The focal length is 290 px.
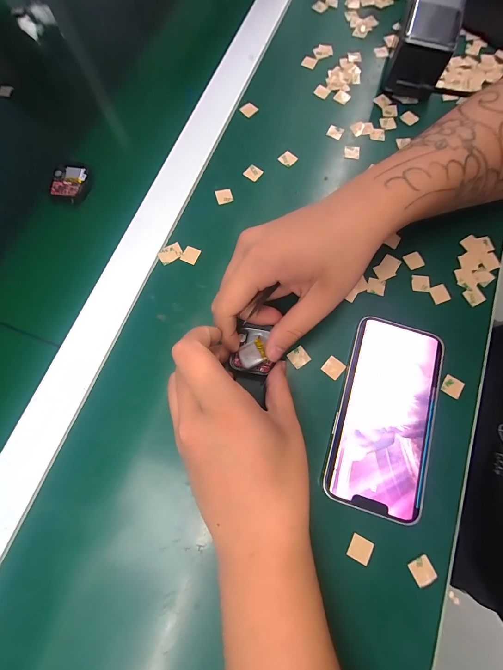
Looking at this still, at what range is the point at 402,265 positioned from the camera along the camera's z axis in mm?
270

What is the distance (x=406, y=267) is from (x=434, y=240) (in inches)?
1.69

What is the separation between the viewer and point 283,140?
30.4cm

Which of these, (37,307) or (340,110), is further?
(37,307)

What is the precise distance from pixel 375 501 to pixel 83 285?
121.5cm

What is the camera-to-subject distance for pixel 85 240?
1122 mm

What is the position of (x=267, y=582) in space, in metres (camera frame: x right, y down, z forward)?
(0.008, 0.131, 0.156)

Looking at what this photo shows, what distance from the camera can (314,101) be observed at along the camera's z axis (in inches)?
12.86

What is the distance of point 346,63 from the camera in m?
0.339

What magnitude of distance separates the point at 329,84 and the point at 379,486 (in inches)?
16.03

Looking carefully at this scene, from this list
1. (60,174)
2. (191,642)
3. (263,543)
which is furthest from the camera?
(60,174)

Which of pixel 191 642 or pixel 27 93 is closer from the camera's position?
pixel 191 642

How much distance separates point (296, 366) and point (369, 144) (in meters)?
0.251

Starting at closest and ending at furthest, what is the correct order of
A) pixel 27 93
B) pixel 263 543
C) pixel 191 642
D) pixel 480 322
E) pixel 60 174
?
1. pixel 263 543
2. pixel 191 642
3. pixel 480 322
4. pixel 60 174
5. pixel 27 93

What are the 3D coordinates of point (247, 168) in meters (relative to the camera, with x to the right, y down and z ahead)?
(-0.004, -0.169, 0.298)

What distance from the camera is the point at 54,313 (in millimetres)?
1071

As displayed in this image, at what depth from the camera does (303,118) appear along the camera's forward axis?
31.7cm

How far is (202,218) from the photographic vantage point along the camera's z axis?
0.931ft

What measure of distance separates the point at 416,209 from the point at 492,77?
0.284m

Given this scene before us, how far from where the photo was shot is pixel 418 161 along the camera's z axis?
20.5 centimetres

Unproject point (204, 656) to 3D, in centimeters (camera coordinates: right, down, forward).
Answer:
(-3.1, 21.2, 19.4)

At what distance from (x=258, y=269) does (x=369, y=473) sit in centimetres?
16.7

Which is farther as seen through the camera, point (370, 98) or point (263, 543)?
point (370, 98)
